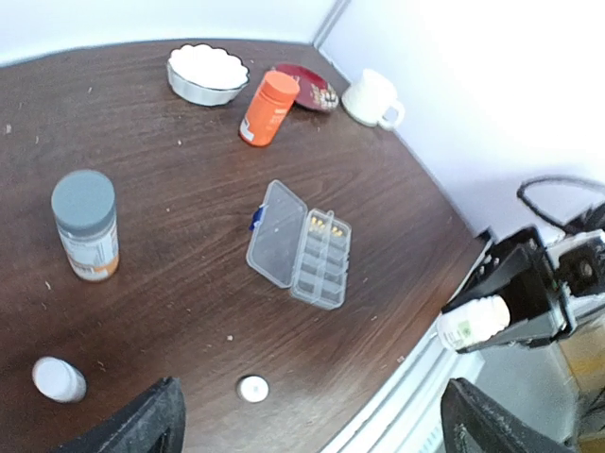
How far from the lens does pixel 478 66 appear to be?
1.900ft

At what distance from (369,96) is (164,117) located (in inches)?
16.06

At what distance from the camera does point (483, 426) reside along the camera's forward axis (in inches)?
2.52

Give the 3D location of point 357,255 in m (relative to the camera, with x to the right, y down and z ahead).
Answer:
(0.067, 0.027, 0.451)

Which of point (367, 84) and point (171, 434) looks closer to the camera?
point (171, 434)

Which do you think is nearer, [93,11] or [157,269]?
[157,269]

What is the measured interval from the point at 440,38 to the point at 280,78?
1.571ft

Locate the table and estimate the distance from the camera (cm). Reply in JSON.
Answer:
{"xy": [190, 142], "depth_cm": 40.8}

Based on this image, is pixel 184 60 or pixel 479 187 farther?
pixel 479 187

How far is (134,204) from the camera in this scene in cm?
32.5

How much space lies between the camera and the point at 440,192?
0.677 meters

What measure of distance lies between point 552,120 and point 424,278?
1.483 feet

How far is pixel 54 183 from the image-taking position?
0.922 ft

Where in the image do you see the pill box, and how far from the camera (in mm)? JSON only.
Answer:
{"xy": [300, 243], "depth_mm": 394}

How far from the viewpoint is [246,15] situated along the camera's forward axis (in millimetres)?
601

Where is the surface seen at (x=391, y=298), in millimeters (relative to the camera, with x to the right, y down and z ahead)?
(116, 90, 441)

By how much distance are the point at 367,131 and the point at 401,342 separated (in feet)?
1.451

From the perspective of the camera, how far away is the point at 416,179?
64.9cm

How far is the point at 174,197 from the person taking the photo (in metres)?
0.355

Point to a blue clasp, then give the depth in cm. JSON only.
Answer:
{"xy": [255, 219], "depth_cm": 35.8}
